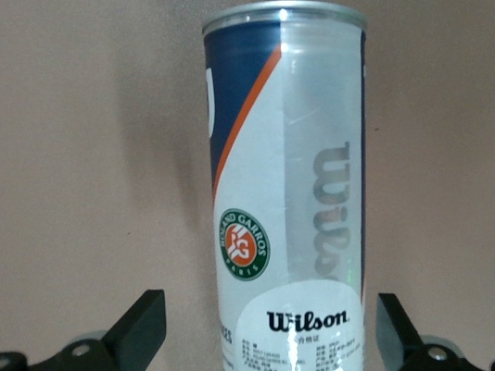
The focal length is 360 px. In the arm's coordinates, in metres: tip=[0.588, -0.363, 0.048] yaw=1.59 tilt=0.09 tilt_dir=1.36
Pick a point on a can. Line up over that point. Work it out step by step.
Can: at (285, 68)
Spot straight below the gripper: (271, 314)
Offset right in the image ≈ 0.008 m
Offset up in the image ≈ 0.106 m
Image right, in the arm's axes = (cos(yaw), sin(yaw)) = (cos(1.59), sin(1.59)) = (-0.019, 1.000)
Image up, in the arm's axes = (-sin(yaw), cos(yaw)) = (-1.000, -0.019)
Move = offset right × image right + offset up × image up = 0.008 × (-0.019, 1.000) + 0.106 × (-1.000, -0.019) = (-0.106, 0.006) m
Target = tip + move = (0.588, -0.363) + (-0.106, 0.006) = (0.482, -0.357) m
Length of the move = √((-0.106)² + 0.006²) = 0.106 m
Lined up already (within 0.02 m)? 0.106 ≥ 0.02, so no
